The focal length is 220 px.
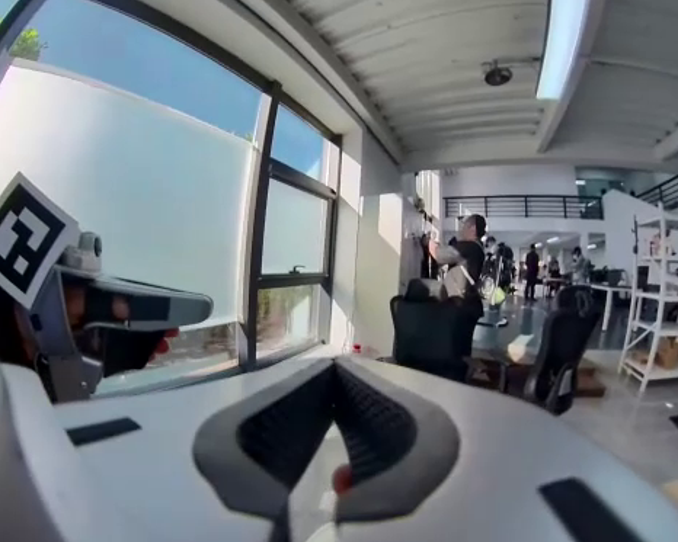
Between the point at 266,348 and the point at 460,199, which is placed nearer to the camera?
the point at 266,348

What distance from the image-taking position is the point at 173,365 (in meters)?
1.086

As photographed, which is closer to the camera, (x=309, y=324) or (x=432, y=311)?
(x=432, y=311)

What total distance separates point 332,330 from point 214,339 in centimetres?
112.3

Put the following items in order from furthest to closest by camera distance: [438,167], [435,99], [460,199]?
1. [460,199]
2. [438,167]
3. [435,99]

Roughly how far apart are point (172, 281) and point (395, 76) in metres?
2.257

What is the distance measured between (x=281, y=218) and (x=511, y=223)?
5.348 meters

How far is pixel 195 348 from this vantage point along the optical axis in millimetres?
1203

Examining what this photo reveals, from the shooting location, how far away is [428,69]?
4.253 ft

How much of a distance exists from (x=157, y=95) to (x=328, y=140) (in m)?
1.566

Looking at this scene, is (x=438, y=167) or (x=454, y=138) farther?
(x=438, y=167)

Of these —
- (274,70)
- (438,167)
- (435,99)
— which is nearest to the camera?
(274,70)

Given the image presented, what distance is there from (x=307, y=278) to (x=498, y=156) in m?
2.652

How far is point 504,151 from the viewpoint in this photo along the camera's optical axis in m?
2.073

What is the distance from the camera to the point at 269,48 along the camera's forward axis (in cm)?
95.3

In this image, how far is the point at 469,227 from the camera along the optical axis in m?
1.786

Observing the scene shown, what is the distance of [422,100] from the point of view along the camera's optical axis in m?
1.711

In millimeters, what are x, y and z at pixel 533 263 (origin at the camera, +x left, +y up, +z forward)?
(-4648, 76, 4290)

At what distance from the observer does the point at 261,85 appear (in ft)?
3.954

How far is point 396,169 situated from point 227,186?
7.752 feet

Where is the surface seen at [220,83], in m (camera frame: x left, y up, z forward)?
(0.771, 1.196, 1.019)

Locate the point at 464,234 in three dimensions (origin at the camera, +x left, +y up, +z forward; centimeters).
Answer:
(-113.9, 31.2, 181.5)

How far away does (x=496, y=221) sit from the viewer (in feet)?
14.913
